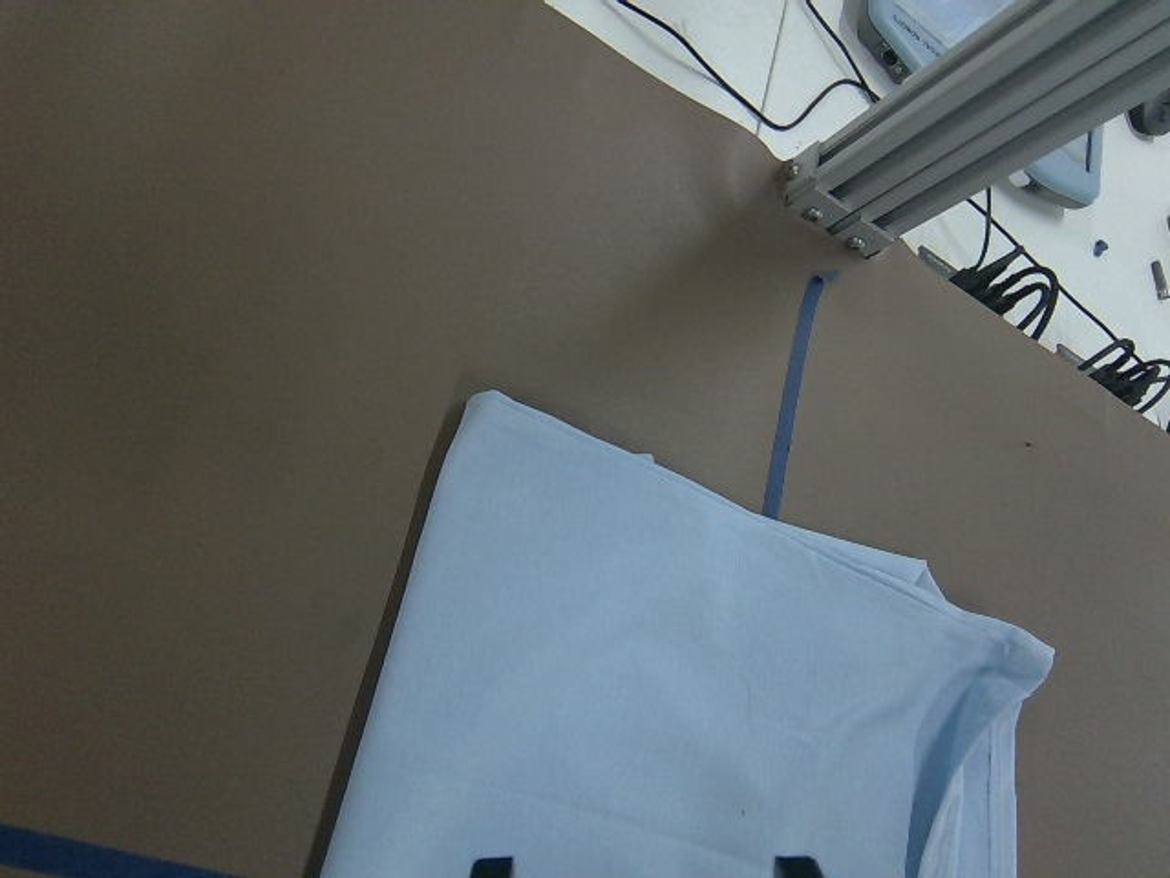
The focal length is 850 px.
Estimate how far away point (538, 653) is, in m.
0.337
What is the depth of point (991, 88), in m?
0.376
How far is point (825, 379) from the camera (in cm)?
45.7
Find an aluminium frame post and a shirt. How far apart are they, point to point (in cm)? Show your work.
Aluminium frame post: at (969, 110), depth ~ 38.7 cm
Shirt: at (695, 695), depth ~ 36.8 cm
Gap across the image ~ 29.1 cm
Depth gap = 38.7 - 36.8 = 1.9 cm
Distance = sqrt(gap across the image**2 + depth gap**2) = sqrt(29.1**2 + 1.9**2) = 29.2 cm
